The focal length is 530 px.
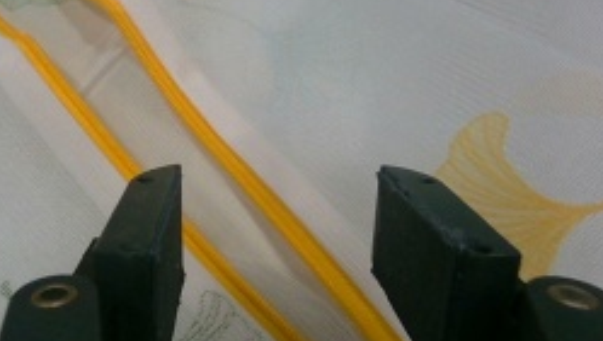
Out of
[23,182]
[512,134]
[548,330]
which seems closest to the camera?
[548,330]

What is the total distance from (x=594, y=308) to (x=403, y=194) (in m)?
0.032

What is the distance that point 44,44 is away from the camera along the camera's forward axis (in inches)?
6.45

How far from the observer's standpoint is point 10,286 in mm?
124

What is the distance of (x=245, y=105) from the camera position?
158 millimetres

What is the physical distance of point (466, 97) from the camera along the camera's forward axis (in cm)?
16.6

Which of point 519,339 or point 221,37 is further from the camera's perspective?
point 221,37

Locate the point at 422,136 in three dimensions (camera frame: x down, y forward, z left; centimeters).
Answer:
(-1.0, 15.8, -3.4)

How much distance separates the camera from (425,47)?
17.5 cm

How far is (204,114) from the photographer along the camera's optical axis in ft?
0.508

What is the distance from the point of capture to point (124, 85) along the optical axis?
15.8 cm

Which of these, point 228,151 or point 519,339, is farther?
point 228,151

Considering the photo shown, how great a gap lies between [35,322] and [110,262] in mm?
13

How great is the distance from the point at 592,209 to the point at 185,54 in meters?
0.125

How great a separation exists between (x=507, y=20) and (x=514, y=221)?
0.073m

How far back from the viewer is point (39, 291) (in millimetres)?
66

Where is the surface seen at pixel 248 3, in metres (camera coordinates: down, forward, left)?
(-0.057, 0.179, 0.019)

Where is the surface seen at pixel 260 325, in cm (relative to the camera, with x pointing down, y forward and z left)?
(3.7, 12.6, 1.0)

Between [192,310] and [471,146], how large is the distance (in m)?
0.091

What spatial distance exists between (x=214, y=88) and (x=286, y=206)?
0.046 meters

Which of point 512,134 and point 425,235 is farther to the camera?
point 512,134

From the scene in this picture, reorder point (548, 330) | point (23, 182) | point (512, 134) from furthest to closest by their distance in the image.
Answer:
1. point (512, 134)
2. point (23, 182)
3. point (548, 330)

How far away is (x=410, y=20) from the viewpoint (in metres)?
0.180
